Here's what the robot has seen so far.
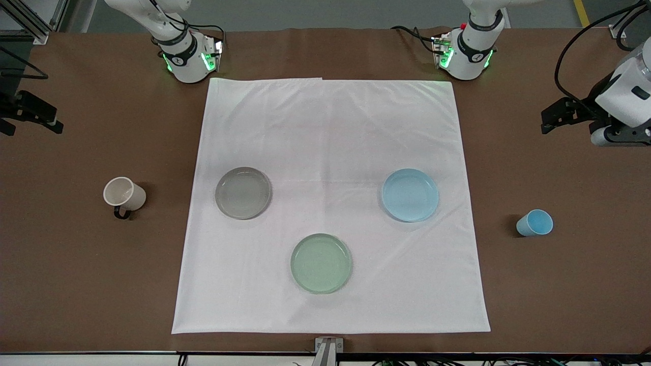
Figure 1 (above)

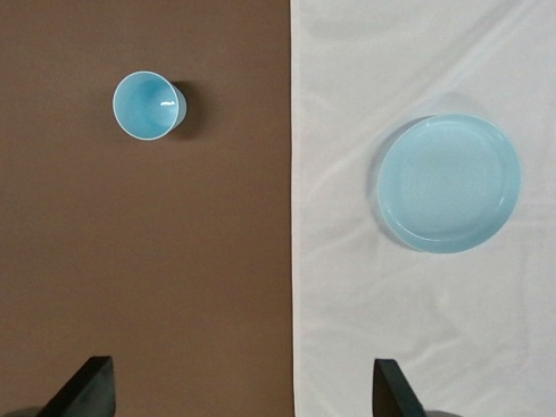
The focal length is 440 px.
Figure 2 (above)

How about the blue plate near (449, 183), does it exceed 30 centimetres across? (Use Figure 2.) nope
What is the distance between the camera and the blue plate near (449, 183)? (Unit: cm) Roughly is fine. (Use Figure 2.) 58
